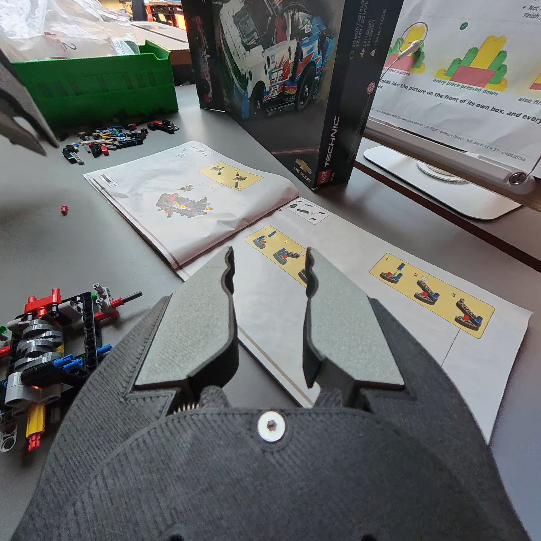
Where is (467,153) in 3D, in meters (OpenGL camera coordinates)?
(0.206, 0.122, -0.238)

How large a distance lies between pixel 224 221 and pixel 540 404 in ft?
0.99

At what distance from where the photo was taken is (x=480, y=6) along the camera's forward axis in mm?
232

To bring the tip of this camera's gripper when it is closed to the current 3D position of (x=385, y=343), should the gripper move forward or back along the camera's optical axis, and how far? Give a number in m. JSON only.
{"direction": "back", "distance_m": 0.079}

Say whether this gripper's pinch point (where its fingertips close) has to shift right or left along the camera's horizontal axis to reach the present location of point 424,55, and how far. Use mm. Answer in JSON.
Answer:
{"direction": "right", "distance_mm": 182}

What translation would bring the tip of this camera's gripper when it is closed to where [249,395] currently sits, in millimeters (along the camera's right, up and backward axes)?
(-14, -102, -8)

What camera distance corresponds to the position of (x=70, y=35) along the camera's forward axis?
452mm

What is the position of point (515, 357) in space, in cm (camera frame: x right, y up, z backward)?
(19.0, -6.8, -17.6)

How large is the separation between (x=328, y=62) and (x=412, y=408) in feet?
0.99

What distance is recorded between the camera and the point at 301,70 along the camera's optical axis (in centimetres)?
27.4

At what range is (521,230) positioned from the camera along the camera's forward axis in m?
0.28

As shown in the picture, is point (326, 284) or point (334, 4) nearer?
point (326, 284)

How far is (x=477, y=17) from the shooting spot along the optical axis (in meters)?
0.23

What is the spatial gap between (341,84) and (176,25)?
227.36 inches

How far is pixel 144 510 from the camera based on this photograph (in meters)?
0.04

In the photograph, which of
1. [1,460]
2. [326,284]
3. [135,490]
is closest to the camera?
[135,490]

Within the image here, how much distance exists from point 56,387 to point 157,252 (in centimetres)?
14.1

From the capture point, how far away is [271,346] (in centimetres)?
17.9

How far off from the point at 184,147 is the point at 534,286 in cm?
51.9

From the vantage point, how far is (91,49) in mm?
470

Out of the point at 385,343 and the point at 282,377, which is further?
the point at 282,377

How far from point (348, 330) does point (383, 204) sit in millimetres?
289

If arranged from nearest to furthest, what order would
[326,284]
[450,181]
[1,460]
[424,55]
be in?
[326,284] → [1,460] → [424,55] → [450,181]

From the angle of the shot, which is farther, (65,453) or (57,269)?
(57,269)

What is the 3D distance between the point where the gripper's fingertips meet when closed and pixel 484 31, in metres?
0.33

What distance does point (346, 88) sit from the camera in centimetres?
24.3

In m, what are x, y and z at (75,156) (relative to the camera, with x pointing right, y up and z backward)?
(-0.324, 0.189, -0.377)
